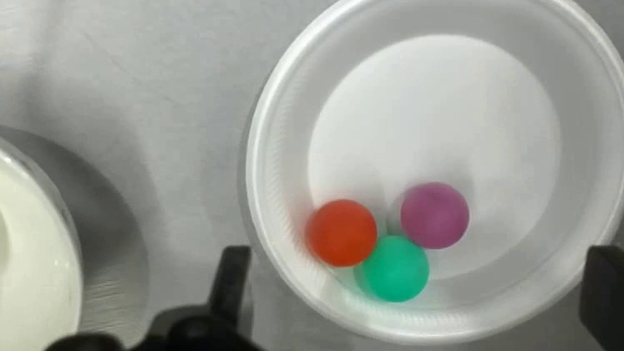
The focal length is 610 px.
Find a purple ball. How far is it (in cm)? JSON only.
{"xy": [436, 214], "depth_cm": 34.3}
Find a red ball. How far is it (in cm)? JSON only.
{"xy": [339, 233], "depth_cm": 34.3}
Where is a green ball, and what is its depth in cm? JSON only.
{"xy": [395, 268], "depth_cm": 34.6}
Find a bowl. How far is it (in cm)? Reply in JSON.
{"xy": [450, 83], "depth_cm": 35.5}
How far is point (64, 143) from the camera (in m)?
0.356
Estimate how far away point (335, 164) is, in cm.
36.4
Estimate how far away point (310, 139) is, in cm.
35.8
